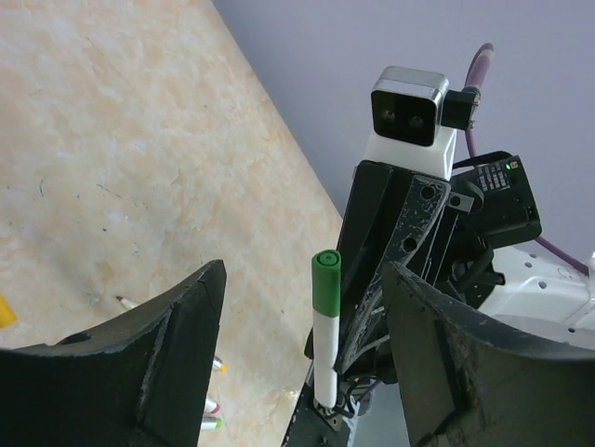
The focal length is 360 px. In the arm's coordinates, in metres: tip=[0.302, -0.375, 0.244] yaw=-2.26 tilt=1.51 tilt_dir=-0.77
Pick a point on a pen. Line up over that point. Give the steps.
Pen: pixel (209, 423)
Going straight down, the gripper lands at: (304, 270)
Error right in the picture ≈ 0.135 m, ignoring height (the point only appears left of the landing spot because of the viewpoint)
Error up in the picture ≈ -0.031 m
Picture right, in the arm's axes = (cos(yaw), sin(yaw)) = (cos(-2.26), sin(-2.26)) = (-0.636, -0.772)
Picture up, in the arm's axes = (-sin(yaw), cos(yaw)) = (0.772, -0.636)
Move = error right × picture right + error up × picture up = 0.135 × (-0.636, -0.772) + (-0.031) × (0.772, -0.636) = (-0.110, -0.085) m
Target = tip + move = (0.302, -0.375) + (-0.110, -0.085) = (0.192, -0.460) m
Length of the move = √((-0.110)² + (-0.085)²) = 0.139 m
Lined up before the move (within 0.02 m)? 0.139 ≥ 0.02, so no
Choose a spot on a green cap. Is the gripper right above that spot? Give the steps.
Green cap: pixel (327, 261)
Going straight down, the gripper lands at: (304, 270)
Error right in the picture ≈ 0.003 m
Error up in the picture ≈ 0.003 m
Picture right, in the arm's axes = (cos(yaw), sin(yaw)) = (cos(-2.26), sin(-2.26)) = (-0.636, -0.772)
Picture up, in the arm's axes = (-sin(yaw), cos(yaw)) = (0.772, -0.636)
Move = error right × picture right + error up × picture up = 0.003 × (-0.636, -0.772) + 0.003 × (0.772, -0.636) = (0.000, -0.004) m
Target = tip + move = (0.302, -0.375) + (0.000, -0.004) = (0.302, -0.379) m
Length of the move = √(0.000² + (-0.004)²) = 0.004 m
Lined up (within 0.02 m)? 0.004 < 0.02, so yes
